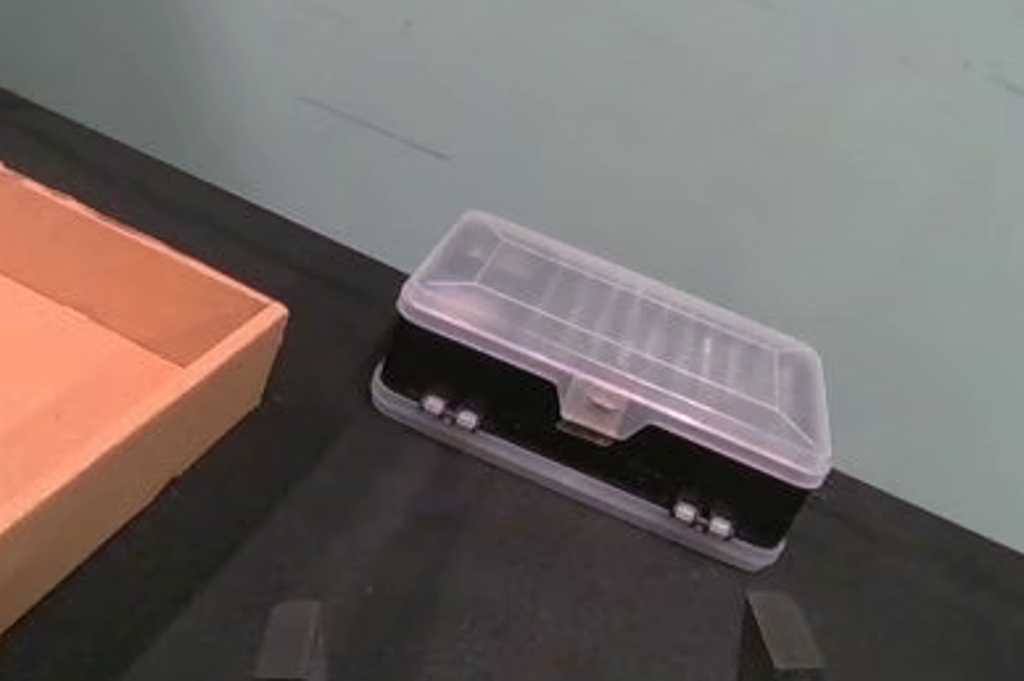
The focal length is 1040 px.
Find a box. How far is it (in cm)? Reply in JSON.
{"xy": [653, 405], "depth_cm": 34.8}
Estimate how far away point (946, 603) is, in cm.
38.5
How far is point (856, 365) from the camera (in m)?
0.683
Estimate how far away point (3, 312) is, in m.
0.351
